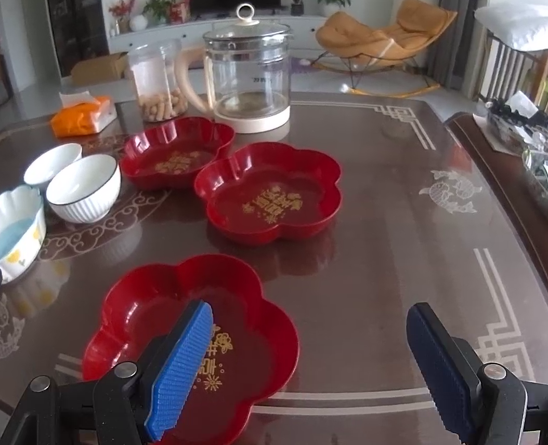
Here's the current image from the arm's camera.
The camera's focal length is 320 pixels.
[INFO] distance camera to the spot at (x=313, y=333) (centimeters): 28
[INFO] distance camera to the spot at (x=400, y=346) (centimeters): 26
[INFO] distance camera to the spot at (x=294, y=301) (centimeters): 30
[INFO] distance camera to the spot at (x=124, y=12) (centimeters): 247
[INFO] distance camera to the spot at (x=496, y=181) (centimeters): 54
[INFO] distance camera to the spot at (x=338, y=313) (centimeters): 29
